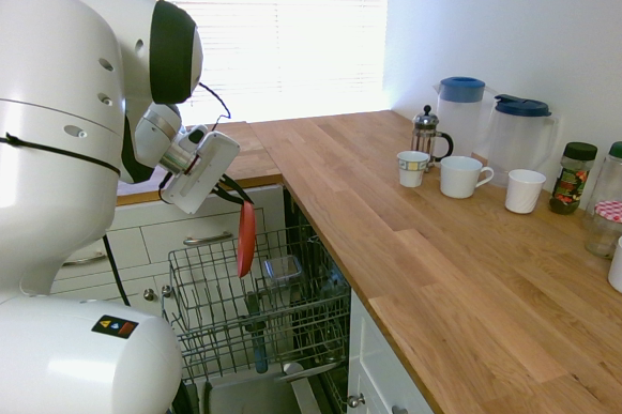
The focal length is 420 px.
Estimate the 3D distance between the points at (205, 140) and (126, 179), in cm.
20.1
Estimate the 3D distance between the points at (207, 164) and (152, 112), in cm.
18.3
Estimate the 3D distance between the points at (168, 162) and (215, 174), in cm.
10.5
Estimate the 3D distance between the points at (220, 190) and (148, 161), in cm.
21.2
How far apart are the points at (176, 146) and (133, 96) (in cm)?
27.6
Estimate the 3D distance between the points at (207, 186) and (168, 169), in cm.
8.9
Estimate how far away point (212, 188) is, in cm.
96.5
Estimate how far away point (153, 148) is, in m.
0.78
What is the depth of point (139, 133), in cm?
76.2
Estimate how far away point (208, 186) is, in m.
0.95
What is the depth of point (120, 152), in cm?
69.7
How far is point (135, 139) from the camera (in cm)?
75.9
